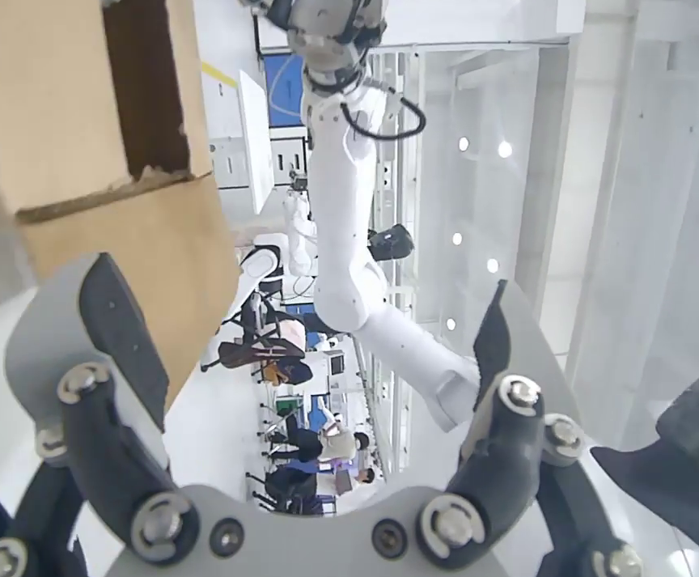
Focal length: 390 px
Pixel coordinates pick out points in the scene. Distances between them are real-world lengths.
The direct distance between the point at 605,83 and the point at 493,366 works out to 218.3 in.
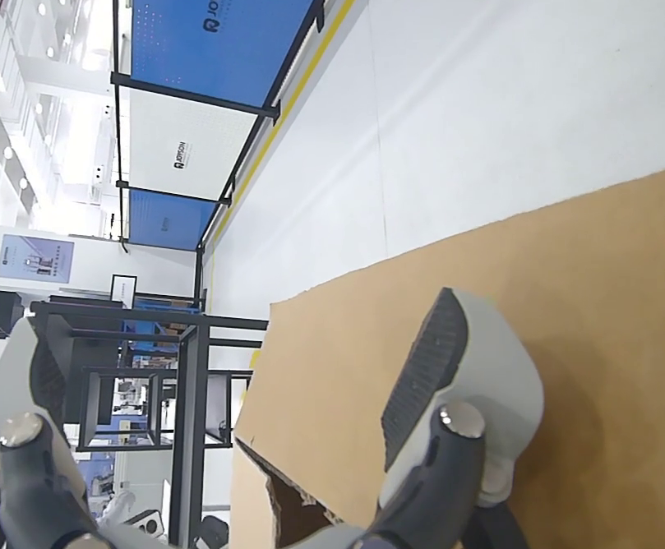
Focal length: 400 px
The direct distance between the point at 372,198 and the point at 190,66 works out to 64.0 in.
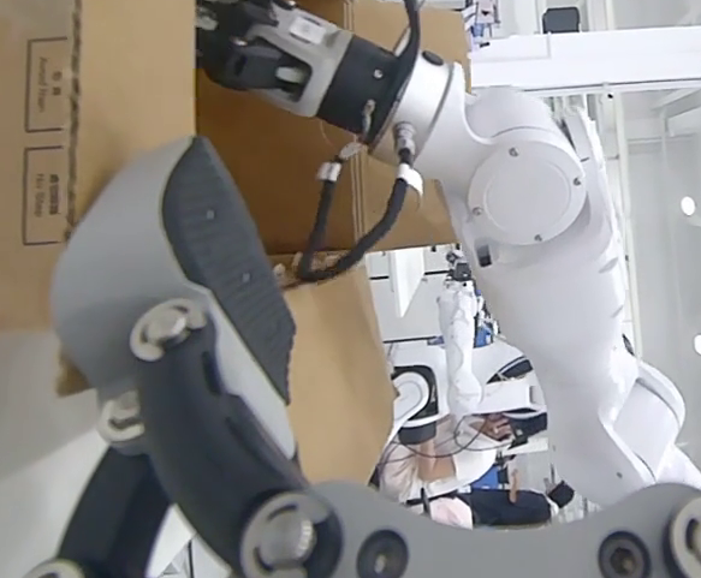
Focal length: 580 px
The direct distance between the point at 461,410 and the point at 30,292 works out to 72.7 in.
